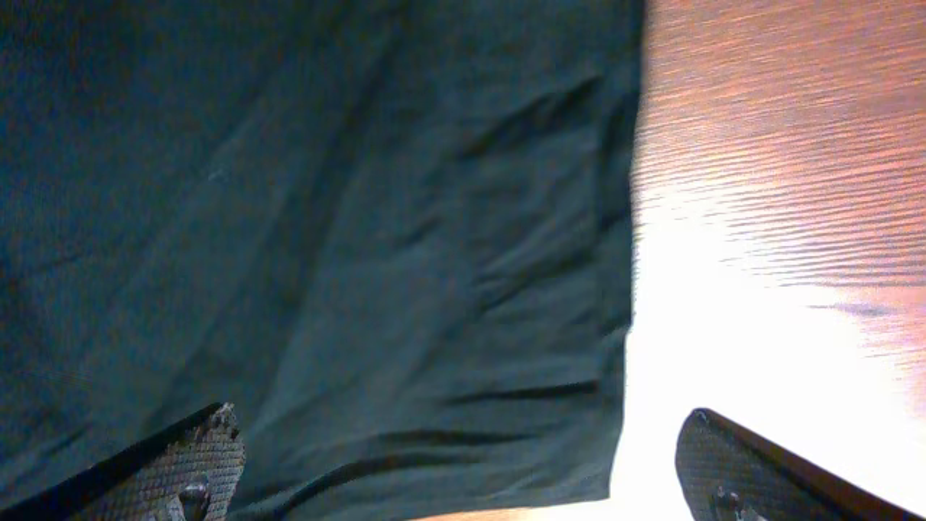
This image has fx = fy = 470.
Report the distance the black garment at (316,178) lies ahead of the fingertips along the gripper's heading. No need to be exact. 105 millimetres.
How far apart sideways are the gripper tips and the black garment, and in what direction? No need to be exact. 55 millimetres to the left.
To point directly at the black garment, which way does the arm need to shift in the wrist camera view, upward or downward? Up.
